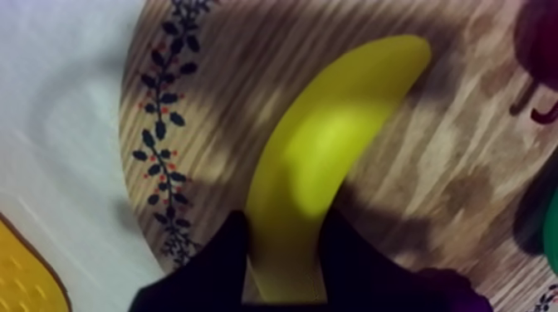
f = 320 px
Operator: What depth would a depth sensor at the camera report for the spot at <429, 94> in centimetres? Just the number.
Robot: 13.5
Operator: Tell me how far into the scene the spot at <129, 190> sits, measured from the camera. [centimetres] Just the number.
Robot: 15.1
Operator: Find a banana and give the pixel. It may not be in the frame, in which case answer "missing".
Robot: <332, 149>
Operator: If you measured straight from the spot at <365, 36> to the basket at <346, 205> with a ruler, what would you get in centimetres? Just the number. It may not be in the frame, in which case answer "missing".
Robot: missing
